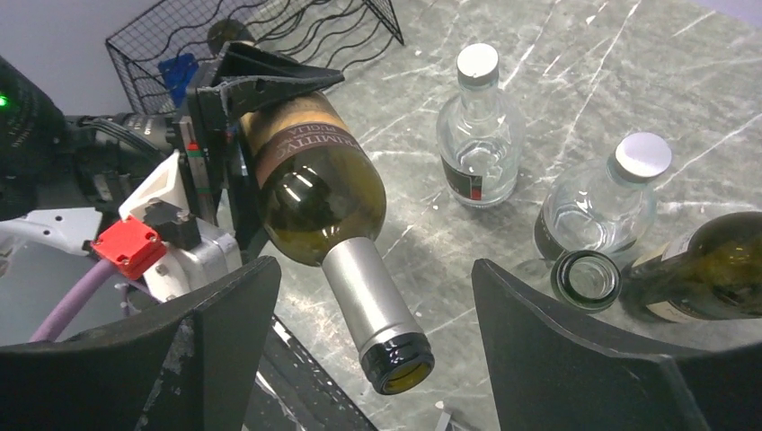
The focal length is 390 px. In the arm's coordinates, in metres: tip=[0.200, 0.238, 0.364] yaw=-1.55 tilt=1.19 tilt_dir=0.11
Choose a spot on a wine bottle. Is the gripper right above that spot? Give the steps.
Wine bottle: at (694, 282)
Where the gripper would land: (393, 275)
Error right in the image ≈ 0.195 m
Error up in the image ≈ 0.011 m
Image right, in the arm's axes = (cos(yaw), sin(yaw)) = (cos(-1.55), sin(-1.55)) = (0.021, -1.000)
Image up, in the arm's axes = (-sin(yaw), cos(yaw)) = (1.000, 0.021)
Move = error right × image right + error up × image up = 0.195 × (0.021, -1.000) + 0.011 × (1.000, 0.021) = (0.015, -0.195) m
Target = tip + move = (0.200, 0.238) + (0.015, -0.195) = (0.215, 0.043) m
Distance to move = √(0.015² + (-0.195)²) = 0.196 m
Lined up (within 0.02 m)? 0.196 ≥ 0.02, so no
